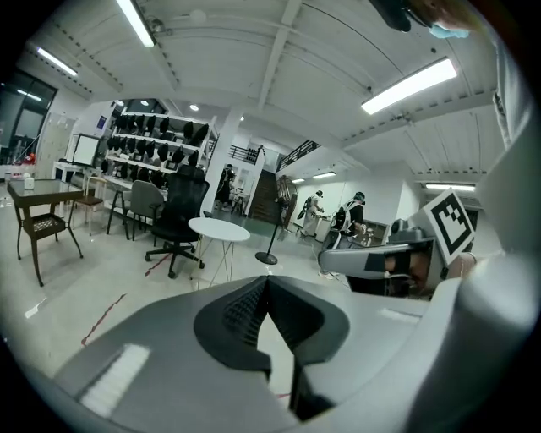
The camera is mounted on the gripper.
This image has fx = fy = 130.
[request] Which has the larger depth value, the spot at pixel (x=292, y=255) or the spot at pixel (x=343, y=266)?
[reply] spot at pixel (x=292, y=255)
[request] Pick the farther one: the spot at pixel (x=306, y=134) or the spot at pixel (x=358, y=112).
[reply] spot at pixel (x=306, y=134)
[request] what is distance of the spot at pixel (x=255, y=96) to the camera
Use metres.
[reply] 1.94
